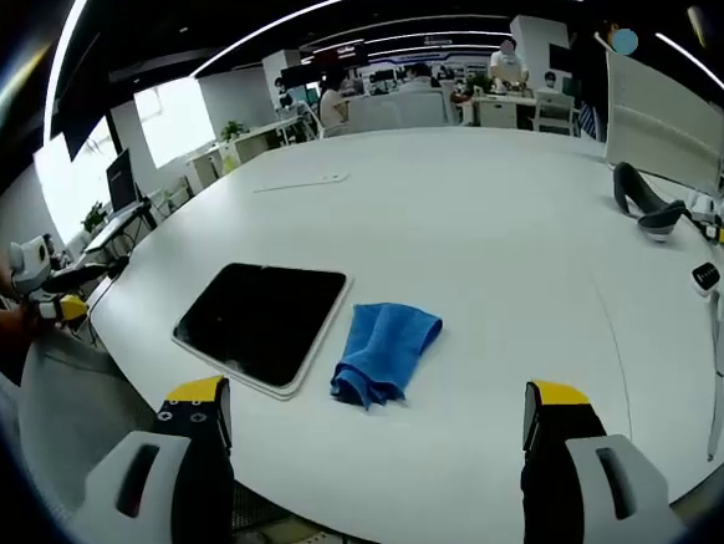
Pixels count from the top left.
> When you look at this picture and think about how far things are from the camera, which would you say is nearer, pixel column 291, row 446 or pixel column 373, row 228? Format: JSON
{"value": "pixel column 291, row 446"}
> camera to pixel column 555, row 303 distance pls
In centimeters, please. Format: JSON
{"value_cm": 23.3}
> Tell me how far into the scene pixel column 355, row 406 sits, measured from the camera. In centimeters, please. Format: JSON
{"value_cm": 20.1}
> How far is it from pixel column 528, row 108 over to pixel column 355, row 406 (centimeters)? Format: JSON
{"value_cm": 331.9}
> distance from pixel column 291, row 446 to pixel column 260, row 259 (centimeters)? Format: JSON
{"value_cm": 29.4}
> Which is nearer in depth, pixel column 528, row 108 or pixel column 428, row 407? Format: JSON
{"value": "pixel column 428, row 407"}
